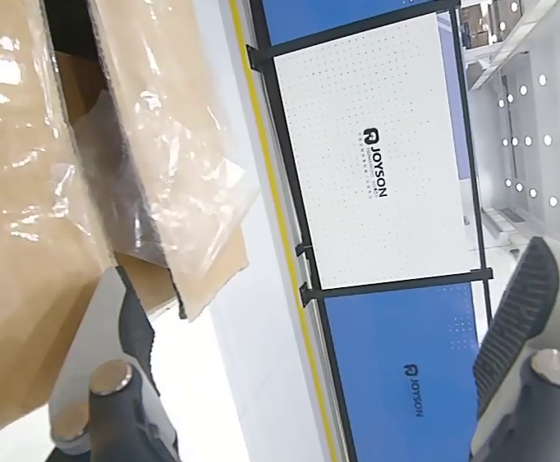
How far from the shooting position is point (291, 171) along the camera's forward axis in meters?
2.46

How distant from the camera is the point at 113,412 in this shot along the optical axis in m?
0.08

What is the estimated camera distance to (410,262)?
7.479 feet

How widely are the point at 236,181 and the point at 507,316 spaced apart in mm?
184

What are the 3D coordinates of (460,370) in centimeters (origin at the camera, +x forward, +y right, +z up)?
(229.2, 107.7, -88.0)

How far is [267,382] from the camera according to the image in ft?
6.31

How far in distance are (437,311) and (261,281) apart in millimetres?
1082

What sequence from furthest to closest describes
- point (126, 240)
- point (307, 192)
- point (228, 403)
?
point (307, 192), point (228, 403), point (126, 240)

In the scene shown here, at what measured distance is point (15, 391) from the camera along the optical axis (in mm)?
119

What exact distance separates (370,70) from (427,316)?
1479mm

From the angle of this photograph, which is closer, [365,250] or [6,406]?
[6,406]

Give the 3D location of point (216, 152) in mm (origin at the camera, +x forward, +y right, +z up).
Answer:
(229, -37, 41)

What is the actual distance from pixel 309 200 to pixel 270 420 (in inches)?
48.01

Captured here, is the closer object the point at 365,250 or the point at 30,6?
the point at 30,6

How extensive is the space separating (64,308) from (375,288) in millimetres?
2378

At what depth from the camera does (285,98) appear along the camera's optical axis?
2361mm

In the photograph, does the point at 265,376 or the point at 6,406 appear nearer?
the point at 6,406

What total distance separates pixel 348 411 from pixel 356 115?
192.0 centimetres

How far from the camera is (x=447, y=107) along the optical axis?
2.04 meters

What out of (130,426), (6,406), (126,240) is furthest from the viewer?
(126,240)

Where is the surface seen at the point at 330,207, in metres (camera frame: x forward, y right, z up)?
(2.410, 0.289, 0.113)

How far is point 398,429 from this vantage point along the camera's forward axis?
2525 mm

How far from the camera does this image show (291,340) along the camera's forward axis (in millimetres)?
2213
